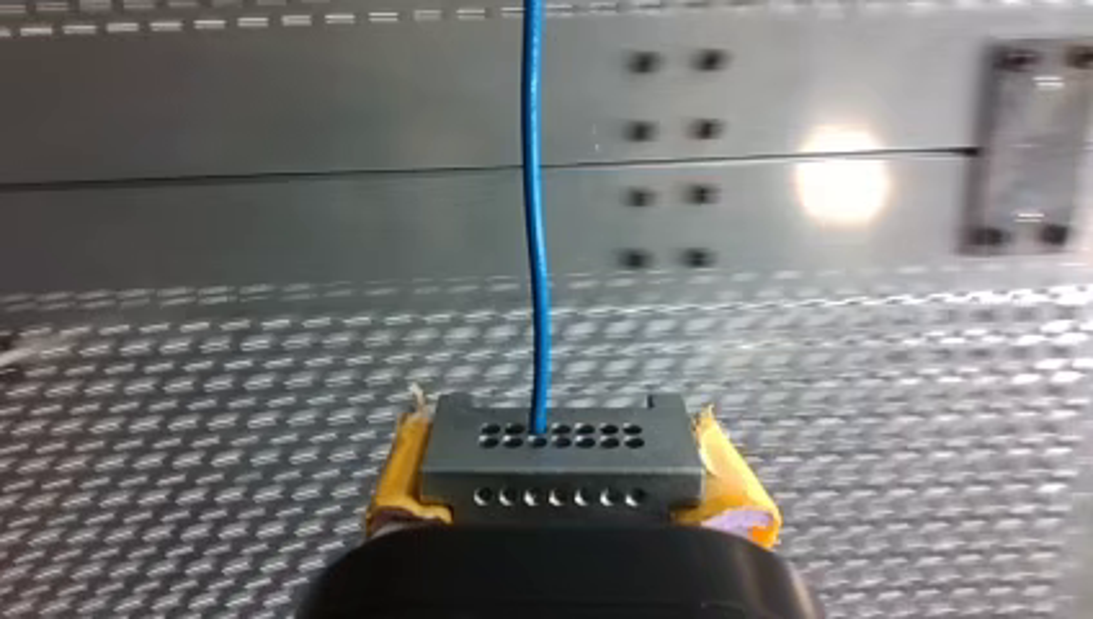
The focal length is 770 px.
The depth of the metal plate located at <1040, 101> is 357 millimetres.
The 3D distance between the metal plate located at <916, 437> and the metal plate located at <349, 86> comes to 330 millimetres.
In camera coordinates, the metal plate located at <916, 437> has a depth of 400 millimetres.
